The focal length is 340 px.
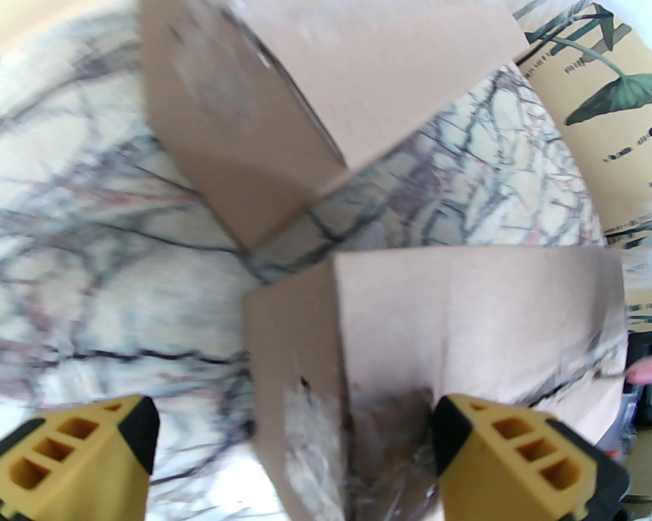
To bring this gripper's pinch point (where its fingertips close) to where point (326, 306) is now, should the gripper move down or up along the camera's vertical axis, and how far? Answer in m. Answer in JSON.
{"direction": "up", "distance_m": 0.031}

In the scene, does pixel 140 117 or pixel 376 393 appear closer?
pixel 376 393

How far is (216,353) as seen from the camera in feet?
0.73

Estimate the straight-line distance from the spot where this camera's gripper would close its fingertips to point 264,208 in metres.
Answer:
0.10

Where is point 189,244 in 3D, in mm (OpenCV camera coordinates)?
(-76, -4, 233)

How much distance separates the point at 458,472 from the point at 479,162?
360mm

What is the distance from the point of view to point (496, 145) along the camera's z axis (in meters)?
0.36

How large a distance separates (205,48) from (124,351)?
19.6 cm

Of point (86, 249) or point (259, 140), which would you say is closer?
point (259, 140)

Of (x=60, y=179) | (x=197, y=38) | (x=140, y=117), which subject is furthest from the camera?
(x=140, y=117)

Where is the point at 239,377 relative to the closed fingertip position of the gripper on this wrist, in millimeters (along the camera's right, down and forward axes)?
(-35, 44, 133)

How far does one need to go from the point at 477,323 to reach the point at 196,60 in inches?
5.47

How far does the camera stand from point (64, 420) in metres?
0.06

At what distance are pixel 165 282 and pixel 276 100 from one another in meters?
0.17

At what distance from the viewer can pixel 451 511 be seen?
6.7cm

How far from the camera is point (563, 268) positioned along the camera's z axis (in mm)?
117

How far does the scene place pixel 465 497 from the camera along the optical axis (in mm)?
62

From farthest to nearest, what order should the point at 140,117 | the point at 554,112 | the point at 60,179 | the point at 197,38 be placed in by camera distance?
the point at 554,112
the point at 140,117
the point at 60,179
the point at 197,38

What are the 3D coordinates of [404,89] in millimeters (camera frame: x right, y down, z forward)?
(37, -55, 103)

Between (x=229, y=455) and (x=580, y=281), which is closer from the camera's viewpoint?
(x=580, y=281)

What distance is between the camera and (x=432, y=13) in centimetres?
11.9

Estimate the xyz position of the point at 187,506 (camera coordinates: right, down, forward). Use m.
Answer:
(-0.083, 0.196, 0.190)

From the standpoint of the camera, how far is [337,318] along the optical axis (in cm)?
8.2

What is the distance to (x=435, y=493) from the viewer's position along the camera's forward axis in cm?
8.2

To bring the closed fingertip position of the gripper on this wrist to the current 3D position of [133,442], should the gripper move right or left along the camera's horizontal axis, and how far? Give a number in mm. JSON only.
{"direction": "left", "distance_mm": 40}

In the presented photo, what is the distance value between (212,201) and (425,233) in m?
0.19

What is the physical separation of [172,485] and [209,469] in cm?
3.3
